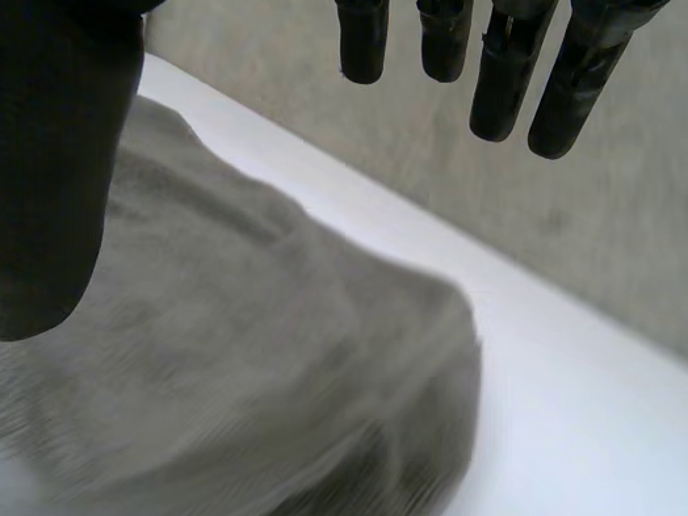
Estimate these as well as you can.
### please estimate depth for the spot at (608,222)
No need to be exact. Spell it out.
Sixty centimetres

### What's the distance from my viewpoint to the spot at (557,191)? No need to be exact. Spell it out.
Sixty-two centimetres

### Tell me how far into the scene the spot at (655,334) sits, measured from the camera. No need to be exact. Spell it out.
Sixty centimetres

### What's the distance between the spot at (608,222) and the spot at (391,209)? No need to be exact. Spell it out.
Twenty-six centimetres

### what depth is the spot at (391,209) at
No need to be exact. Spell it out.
Sixty-seven centimetres

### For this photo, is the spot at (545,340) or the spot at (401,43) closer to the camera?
The spot at (545,340)

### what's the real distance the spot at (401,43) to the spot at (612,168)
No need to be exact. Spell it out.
Thirty-one centimetres

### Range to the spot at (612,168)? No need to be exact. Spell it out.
Fifty-nine centimetres

